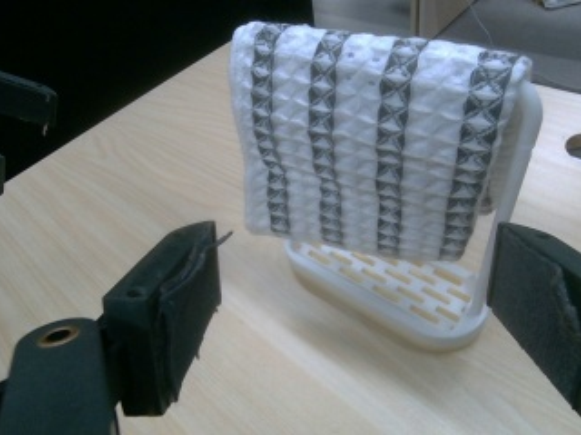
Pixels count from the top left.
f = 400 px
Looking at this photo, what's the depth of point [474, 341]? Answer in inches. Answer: 10.4in
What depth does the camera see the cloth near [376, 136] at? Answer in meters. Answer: 0.176m
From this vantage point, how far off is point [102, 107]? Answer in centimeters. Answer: 122.4cm
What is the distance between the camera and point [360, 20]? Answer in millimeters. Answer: 1957mm
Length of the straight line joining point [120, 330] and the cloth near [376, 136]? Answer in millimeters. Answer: 139mm
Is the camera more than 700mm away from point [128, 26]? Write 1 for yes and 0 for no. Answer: 1
